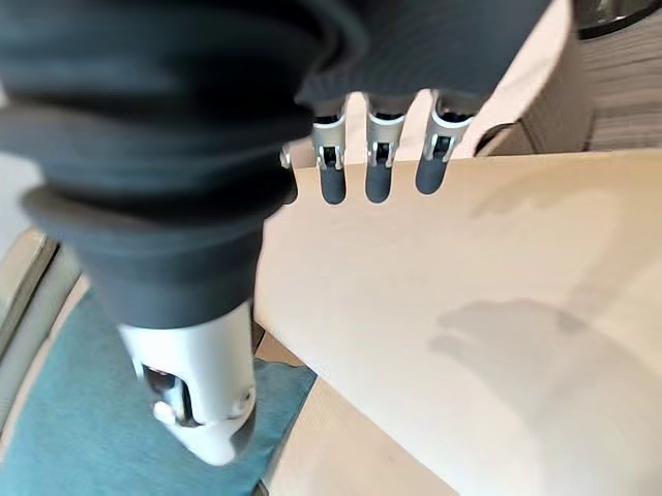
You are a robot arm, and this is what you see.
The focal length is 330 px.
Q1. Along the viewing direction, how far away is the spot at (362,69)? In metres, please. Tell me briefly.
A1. The estimated depth of the spot at (362,69) from the camera is 0.068 m.

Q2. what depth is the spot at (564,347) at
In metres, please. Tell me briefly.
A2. The camera sees the spot at (564,347) at a depth of 0.183 m.

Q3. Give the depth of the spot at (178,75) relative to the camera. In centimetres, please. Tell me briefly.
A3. From where the picture was taken, the spot at (178,75) is about 4.4 cm away.

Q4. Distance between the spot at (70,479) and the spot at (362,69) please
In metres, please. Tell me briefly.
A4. The 3D distance between the spot at (70,479) and the spot at (362,69) comes to 0.576 m.

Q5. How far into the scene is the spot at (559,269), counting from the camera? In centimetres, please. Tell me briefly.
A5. The z-distance from the camera to the spot at (559,269) is 19.7 cm.

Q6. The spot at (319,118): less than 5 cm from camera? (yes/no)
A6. no

